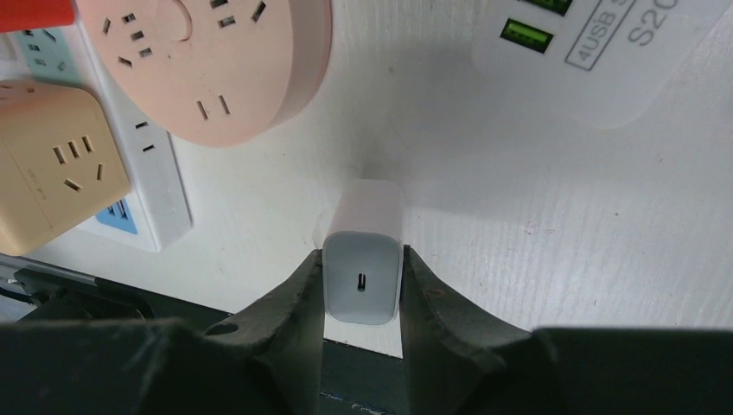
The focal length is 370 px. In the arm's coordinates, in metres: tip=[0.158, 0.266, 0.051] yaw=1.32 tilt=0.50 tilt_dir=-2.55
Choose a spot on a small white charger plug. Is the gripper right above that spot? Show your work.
Small white charger plug: at (361, 294)
Where the gripper would land: (367, 252)
Gap right in the picture ≈ 0.007 m
Gap up in the picture ≈ -0.001 m
Picture right, in the arm's axes = (cos(yaw), sin(yaw)) = (cos(1.32), sin(1.32)) = (0.248, 0.969)
Picture up, in the arm's axes = (-sin(yaw), cos(yaw)) = (-0.969, 0.248)
Move = gap right × picture right + gap up × picture up = 0.007 × (0.248, 0.969) + (-0.001) × (-0.969, 0.248) = (0.003, 0.007) m
Goal = tip + move = (0.158, 0.266) + (0.003, 0.007) = (0.161, 0.273) m
Distance to move = √(0.003² + 0.007²) = 0.008 m
Lined up (within 0.02 m)? 0.008 < 0.02, so yes
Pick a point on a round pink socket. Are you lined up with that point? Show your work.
Round pink socket: at (224, 61)
Where the gripper would land: (367, 252)
Gap right in the picture ≈ -0.059 m
Gap up in the picture ≈ 0.068 m
Picture right, in the arm's axes = (cos(yaw), sin(yaw)) = (cos(1.32), sin(1.32)) = (0.248, 0.969)
Picture up, in the arm's axes = (-sin(yaw), cos(yaw)) = (-0.969, 0.248)
Move = gap right × picture right + gap up × picture up = -0.059 × (0.248, 0.969) + 0.068 × (-0.969, 0.248) = (-0.081, -0.040) m
Goal = tip + move = (0.158, 0.266) + (-0.081, -0.040) = (0.077, 0.226) m
Distance to move = √((-0.081)² + (-0.040)²) = 0.090 m
Lined up (within 0.02 m)? 0.090 ≥ 0.02, so no
